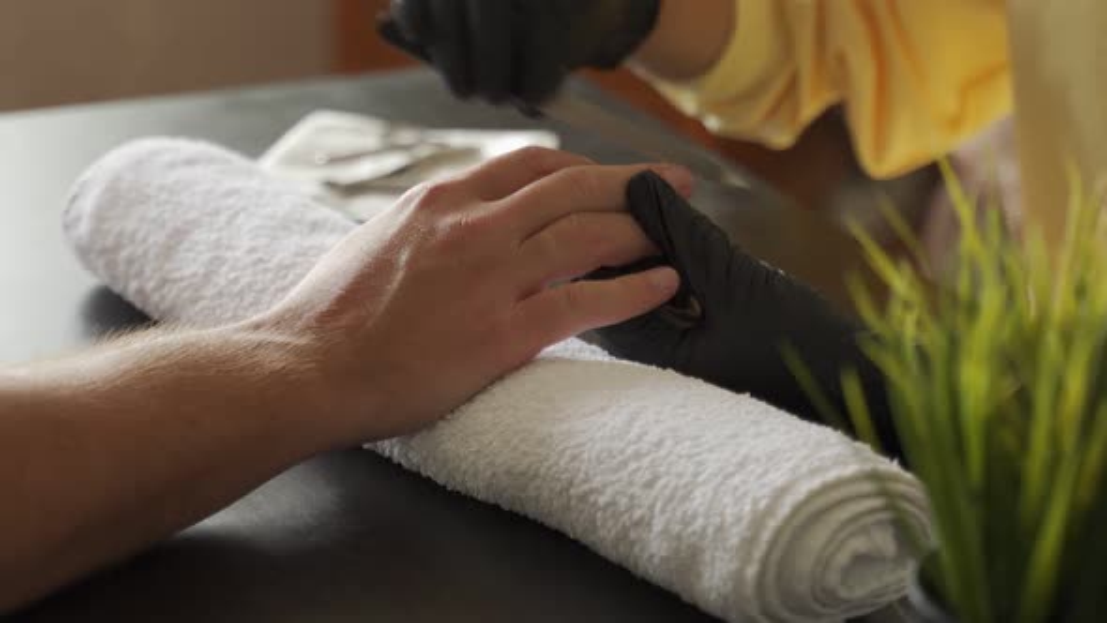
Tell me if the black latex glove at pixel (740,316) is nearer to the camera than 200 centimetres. yep
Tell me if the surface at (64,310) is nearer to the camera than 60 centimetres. nope
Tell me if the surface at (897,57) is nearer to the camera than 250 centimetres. yep
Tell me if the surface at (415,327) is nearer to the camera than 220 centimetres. yep
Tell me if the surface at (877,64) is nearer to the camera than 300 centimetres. yep
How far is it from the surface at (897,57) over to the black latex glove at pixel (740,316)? 46.1 centimetres
